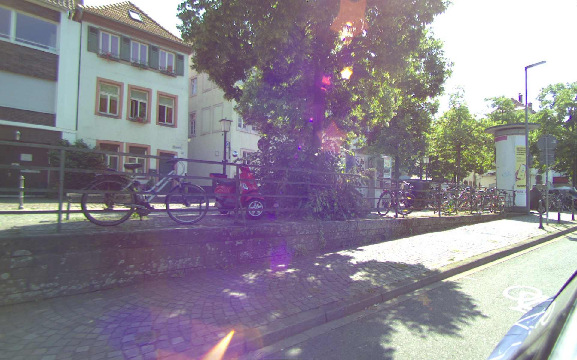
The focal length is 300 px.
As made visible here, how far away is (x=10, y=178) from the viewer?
46.1 feet

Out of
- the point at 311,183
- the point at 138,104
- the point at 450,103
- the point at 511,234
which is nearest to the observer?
the point at 311,183

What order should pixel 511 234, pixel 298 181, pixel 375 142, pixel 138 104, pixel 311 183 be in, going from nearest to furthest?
pixel 311 183, pixel 298 181, pixel 511 234, pixel 138 104, pixel 375 142

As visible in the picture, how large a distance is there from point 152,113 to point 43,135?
5301 millimetres

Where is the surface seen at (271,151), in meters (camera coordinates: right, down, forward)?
(-0.33, -0.60, 7.47)

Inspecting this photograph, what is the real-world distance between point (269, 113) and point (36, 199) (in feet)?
36.0

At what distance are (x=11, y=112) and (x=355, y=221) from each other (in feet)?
53.0

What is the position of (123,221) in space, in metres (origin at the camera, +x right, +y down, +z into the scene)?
(-2.48, 0.66, 4.57)

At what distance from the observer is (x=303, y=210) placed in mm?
6485

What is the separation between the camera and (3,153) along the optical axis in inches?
548

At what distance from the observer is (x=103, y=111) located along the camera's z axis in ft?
54.1

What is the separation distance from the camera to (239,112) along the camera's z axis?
44.0 feet

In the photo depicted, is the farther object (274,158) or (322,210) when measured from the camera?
(274,158)

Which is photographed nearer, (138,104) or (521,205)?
(521,205)

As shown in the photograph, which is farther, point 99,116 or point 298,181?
point 99,116

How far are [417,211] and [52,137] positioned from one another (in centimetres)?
1697

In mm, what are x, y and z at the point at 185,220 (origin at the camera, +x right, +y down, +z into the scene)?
(-1664, 722, 5030)

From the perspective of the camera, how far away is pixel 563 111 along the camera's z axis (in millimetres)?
20044

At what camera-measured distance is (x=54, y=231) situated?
147 inches

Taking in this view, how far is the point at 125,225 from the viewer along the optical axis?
175 inches

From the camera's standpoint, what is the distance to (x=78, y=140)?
15.2 metres

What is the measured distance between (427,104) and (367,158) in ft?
29.8

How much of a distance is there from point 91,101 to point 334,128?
12.7 meters
